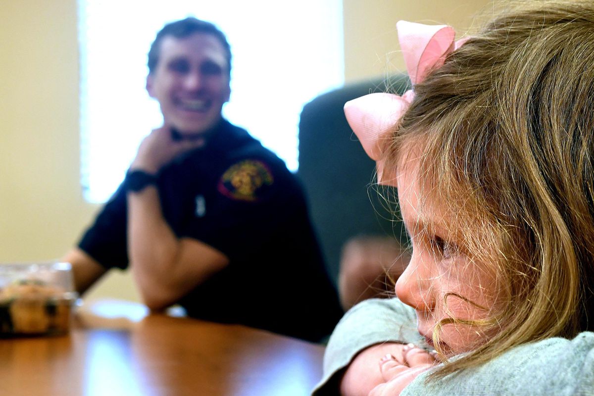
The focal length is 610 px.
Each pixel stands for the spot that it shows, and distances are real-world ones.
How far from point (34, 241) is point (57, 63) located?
2.33 feet

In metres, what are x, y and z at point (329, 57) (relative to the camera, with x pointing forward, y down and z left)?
(2.61, -0.60, -0.14)

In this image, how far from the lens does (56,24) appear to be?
8.01ft

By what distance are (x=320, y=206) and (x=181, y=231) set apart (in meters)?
0.45

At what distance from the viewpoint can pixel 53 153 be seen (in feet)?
8.01

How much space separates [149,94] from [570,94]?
1.60 m

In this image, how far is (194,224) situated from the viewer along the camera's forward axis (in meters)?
1.42

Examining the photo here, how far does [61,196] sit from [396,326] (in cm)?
219

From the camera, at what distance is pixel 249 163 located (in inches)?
57.1

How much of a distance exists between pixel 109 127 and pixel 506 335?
238cm

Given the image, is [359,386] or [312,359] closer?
[359,386]

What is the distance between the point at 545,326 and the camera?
0.91 feet

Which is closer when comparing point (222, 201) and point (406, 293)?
point (406, 293)

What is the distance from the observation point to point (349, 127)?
109cm

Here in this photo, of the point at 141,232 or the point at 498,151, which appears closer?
the point at 498,151

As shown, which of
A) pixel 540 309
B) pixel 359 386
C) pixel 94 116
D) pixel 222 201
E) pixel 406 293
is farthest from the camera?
pixel 94 116

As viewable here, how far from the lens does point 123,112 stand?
2.49m

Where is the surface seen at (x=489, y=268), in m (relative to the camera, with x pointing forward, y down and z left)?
(0.30, 0.03, -0.09)

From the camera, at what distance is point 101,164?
2.50 m

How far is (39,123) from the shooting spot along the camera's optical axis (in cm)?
242

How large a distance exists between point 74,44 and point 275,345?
2.09 metres

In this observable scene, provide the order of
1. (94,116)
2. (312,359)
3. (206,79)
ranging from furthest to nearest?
(94,116) → (206,79) → (312,359)

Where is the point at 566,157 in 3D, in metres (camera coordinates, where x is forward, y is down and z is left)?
(0.29, -0.02, -0.13)
